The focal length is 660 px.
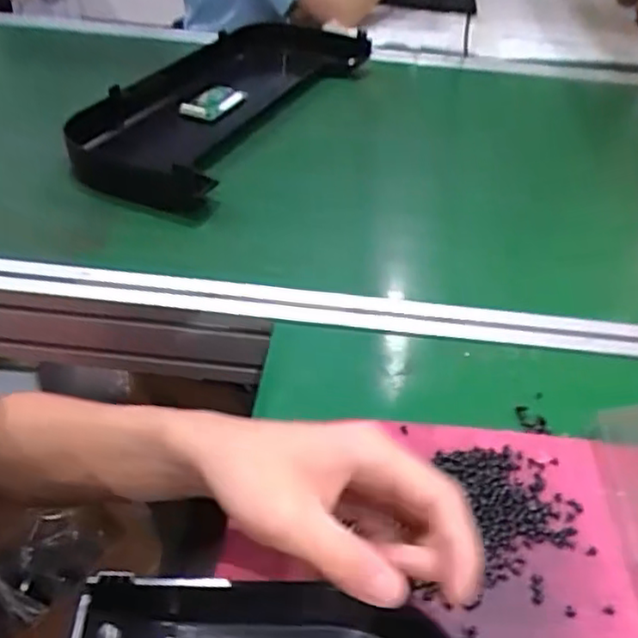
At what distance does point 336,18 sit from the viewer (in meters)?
1.131

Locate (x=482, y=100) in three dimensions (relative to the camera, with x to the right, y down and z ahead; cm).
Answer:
(26.2, -35.0, 105.6)

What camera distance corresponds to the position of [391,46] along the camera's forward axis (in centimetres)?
111.6

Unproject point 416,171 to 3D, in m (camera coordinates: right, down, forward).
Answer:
(0.184, -0.278, 1.245)

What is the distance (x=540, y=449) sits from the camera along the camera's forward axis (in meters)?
0.438

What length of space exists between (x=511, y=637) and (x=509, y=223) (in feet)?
3.517

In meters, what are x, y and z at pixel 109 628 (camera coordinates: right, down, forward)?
(-0.099, 0.147, 0.314)

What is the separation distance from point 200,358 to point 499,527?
30.1cm

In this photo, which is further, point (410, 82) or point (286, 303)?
point (410, 82)

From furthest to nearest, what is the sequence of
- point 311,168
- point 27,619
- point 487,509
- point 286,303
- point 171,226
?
1. point 311,168
2. point 27,619
3. point 171,226
4. point 286,303
5. point 487,509

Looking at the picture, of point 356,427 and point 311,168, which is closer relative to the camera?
point 356,427

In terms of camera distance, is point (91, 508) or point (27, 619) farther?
point (91, 508)

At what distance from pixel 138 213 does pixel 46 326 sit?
0.143 m

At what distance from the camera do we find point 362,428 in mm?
299

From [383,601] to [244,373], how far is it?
33.8 centimetres

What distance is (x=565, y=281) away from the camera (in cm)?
138.9

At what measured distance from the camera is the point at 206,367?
1.943ft

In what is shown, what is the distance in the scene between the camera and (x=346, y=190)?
129.6 centimetres

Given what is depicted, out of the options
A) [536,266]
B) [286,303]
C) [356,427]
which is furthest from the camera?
[536,266]

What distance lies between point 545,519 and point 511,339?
180mm

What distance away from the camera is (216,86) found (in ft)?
2.905

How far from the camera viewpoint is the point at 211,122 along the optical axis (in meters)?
0.831

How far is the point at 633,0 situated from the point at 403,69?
1.829 meters
